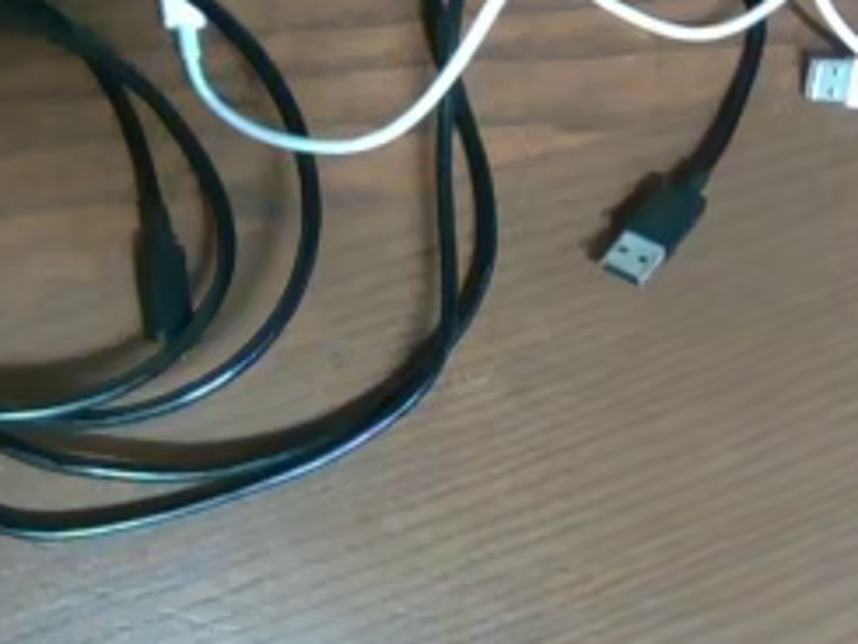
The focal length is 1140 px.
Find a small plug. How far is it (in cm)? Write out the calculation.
Pixel: (667, 211)
Edges: (616, 273), (684, 184)
Apparent size = √((684 - 616)² + (273 - 184)²) = 112 px
Actual size ≈ 3.1 cm
Depth = focal length · actual size / apparent size = 1140 · 3.1 / 112 = 31.6 cm
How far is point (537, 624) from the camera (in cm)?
29.7
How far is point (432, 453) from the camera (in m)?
0.292
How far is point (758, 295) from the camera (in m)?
0.324
